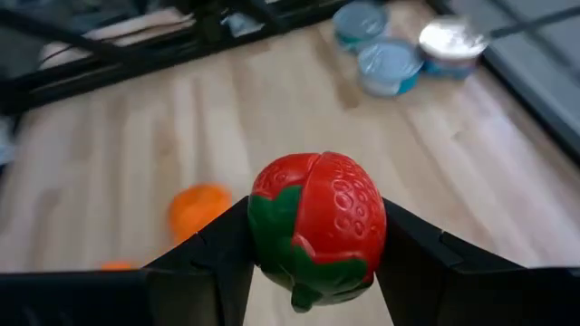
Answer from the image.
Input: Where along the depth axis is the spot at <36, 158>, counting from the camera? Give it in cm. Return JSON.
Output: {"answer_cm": 45.2}
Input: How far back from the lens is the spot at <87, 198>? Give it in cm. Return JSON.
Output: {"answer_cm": 40.1}
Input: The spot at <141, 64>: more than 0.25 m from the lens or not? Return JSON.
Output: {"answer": true}
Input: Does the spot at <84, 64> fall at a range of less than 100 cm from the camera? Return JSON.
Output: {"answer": true}
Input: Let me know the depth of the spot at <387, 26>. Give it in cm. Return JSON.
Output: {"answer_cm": 44.8}
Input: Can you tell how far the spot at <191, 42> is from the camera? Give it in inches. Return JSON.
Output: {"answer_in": 20.4}
